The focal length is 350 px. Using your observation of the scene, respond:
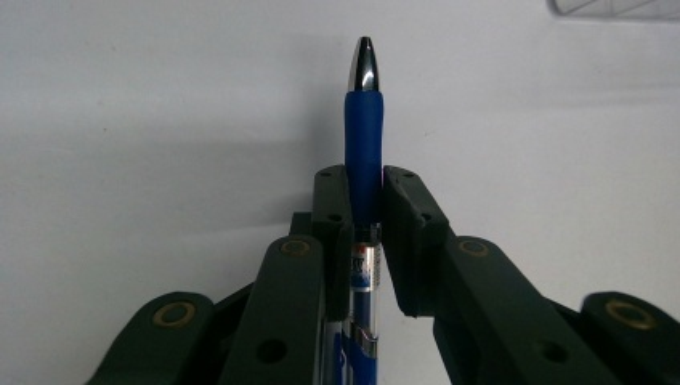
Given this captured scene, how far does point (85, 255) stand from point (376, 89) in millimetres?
94

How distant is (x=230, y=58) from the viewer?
0.109m

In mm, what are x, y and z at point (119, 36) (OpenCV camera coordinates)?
(-62, -44, 97)

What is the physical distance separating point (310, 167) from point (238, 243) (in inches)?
1.37

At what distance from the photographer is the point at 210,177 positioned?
109 mm

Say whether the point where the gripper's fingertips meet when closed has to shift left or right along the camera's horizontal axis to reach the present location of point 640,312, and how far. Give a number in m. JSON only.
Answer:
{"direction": "right", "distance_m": 0.041}

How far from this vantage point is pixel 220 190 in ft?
0.360

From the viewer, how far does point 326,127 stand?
123 millimetres

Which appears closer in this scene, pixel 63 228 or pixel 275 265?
pixel 275 265

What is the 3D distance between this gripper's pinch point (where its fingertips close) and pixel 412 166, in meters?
0.034

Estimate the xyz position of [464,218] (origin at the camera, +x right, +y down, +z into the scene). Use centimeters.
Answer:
(5.3, 1.1, 14.8)

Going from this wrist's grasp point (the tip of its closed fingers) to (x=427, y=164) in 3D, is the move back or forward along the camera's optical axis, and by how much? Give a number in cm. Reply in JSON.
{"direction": "forward", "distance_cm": 2.8}

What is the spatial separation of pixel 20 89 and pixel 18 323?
0.201 ft

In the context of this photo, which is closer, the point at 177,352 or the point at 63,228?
the point at 177,352

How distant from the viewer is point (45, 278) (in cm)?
9.3

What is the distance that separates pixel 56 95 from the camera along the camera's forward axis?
93 mm

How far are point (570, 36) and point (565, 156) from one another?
59mm

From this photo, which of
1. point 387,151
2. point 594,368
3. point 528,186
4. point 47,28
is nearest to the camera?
point 594,368

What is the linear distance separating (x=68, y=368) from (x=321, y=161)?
95 millimetres

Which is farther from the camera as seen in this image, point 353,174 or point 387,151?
point 387,151

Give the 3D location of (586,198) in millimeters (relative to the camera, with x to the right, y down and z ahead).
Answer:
(128, 3, 179)

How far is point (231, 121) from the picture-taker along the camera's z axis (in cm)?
11.0

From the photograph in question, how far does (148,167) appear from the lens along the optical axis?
102 millimetres

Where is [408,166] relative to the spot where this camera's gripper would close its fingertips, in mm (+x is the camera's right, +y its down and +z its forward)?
(17, -12, 25)

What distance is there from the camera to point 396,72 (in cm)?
13.2

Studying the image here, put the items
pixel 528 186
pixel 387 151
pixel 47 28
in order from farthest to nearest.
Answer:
pixel 528 186 > pixel 387 151 > pixel 47 28

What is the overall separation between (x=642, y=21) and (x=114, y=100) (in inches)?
10.15
